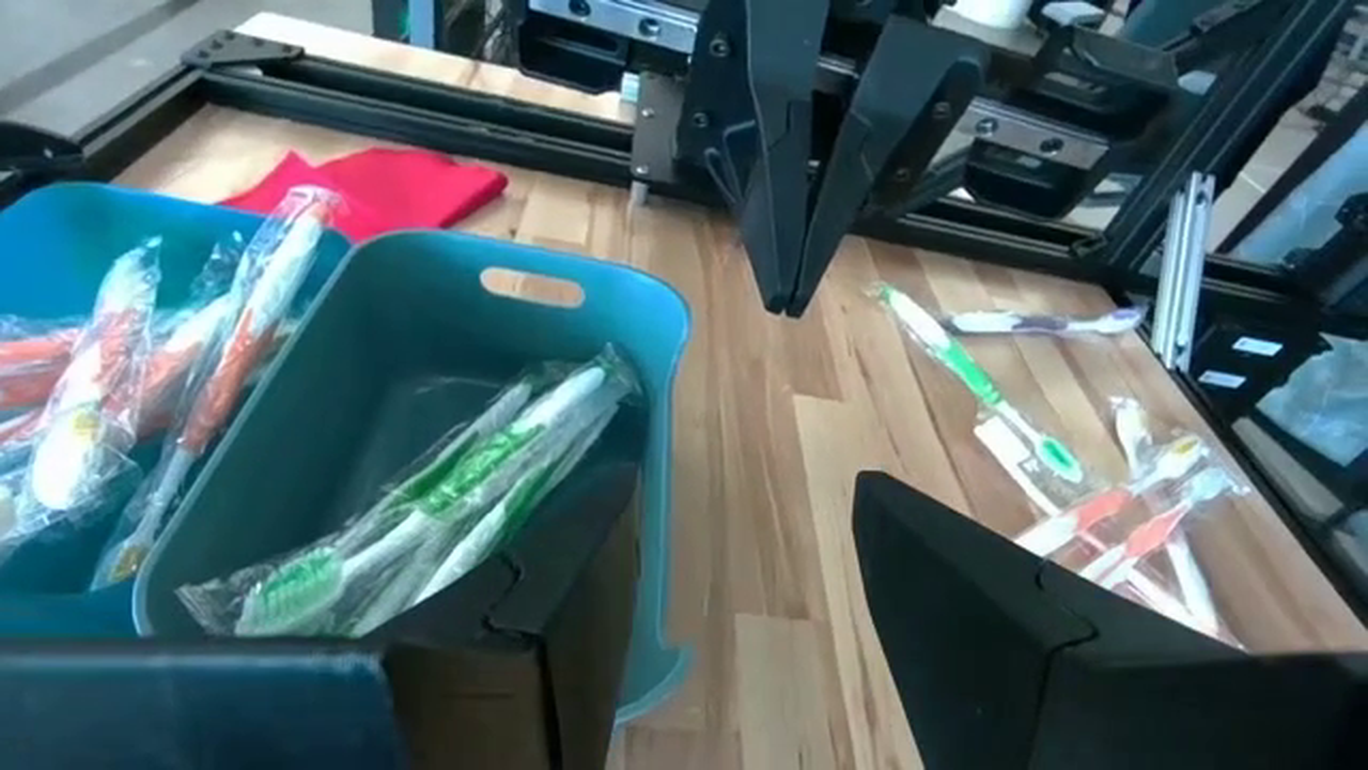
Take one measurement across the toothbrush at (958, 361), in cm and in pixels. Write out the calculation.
True span ≈ 18.6 cm
Opposite edges: (881, 285), (1079, 480)
Apparent span = √((1079 − 881)² + (480 − 285)²) = 278 px
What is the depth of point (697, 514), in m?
0.33
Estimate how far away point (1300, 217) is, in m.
1.83
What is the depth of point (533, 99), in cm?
57.6
